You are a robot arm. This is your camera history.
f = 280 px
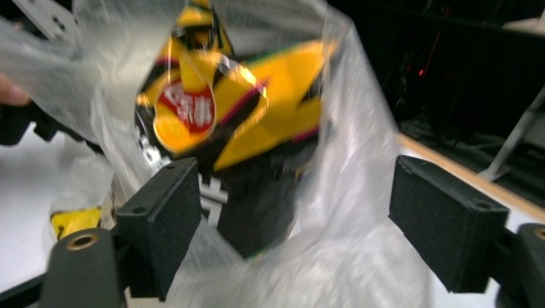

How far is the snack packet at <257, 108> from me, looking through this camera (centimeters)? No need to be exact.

Depth: 13 centimeters.

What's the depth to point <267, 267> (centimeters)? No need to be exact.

Its depth is about 23 centimeters.

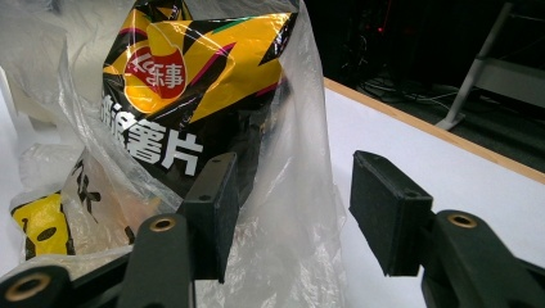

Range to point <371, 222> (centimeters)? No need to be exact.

Close to 8 centimeters.

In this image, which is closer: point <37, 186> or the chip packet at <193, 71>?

The chip packet at <193, 71>.

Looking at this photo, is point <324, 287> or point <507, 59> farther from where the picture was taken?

Point <507, 59>, it's more distant.

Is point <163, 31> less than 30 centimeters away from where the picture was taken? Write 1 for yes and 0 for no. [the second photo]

1

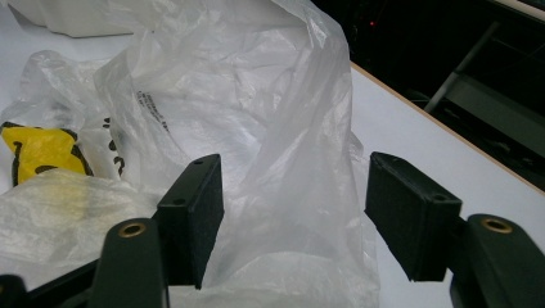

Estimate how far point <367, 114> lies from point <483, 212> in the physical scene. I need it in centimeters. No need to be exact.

Estimated: 17 centimeters.

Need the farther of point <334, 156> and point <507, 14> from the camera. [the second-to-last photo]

Point <507, 14> lies farther out.

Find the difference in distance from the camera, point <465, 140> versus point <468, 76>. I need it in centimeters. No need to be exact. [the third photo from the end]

About 28 centimeters further away.

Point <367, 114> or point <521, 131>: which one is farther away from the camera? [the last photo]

Point <521, 131> sits farther back.

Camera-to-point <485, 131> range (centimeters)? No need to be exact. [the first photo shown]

171 centimeters or so.

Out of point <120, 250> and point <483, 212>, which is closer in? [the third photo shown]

The closer one is point <120, 250>.

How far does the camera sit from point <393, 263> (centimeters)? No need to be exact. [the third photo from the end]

Depth: 25 centimeters.

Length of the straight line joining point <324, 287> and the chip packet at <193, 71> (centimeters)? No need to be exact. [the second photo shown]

Estimated: 18 centimeters.

